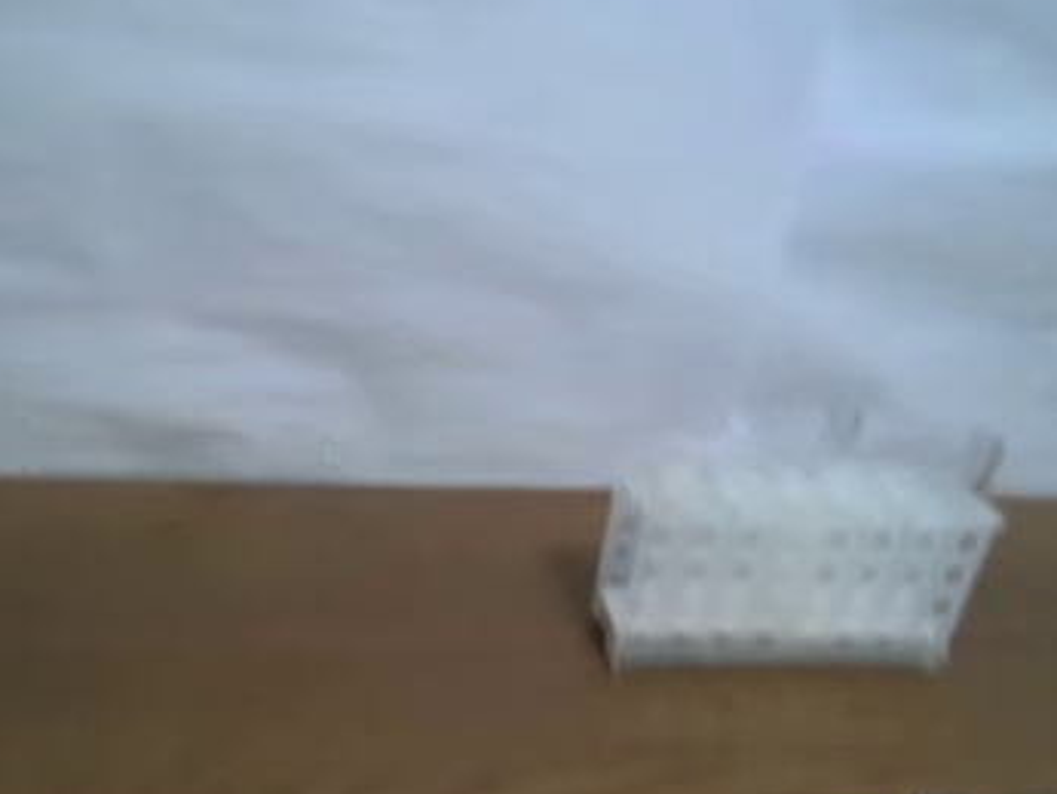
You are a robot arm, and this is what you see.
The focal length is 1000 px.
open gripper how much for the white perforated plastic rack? 9.9 centimeters
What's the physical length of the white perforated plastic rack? 18.7 centimeters
